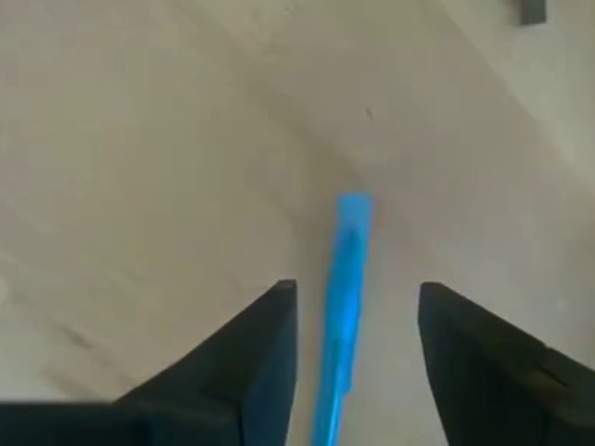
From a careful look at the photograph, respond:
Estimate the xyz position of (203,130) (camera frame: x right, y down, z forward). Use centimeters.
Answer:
(-2.5, -2.4, 13.0)

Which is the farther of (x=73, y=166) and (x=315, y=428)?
(x=315, y=428)

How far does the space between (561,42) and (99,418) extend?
139mm

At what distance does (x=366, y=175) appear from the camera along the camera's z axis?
13.5 cm

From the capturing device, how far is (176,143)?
13.1 centimetres

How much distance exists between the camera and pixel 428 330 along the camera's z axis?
94 millimetres

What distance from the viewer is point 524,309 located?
5.81 inches

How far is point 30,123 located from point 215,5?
5.7 centimetres

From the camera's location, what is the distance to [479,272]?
144 millimetres

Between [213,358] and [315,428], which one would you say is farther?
[315,428]

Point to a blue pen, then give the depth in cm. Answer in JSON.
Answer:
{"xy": [346, 303], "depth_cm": 14.2}

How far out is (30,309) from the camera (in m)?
0.143

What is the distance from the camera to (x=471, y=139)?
0.133m

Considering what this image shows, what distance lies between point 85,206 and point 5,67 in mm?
39

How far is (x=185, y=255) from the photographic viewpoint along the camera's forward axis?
0.458 feet

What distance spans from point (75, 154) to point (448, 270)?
109 millimetres

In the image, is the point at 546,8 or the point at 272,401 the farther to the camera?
the point at 546,8

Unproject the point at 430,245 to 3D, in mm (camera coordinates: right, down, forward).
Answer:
(39, 7, 141)
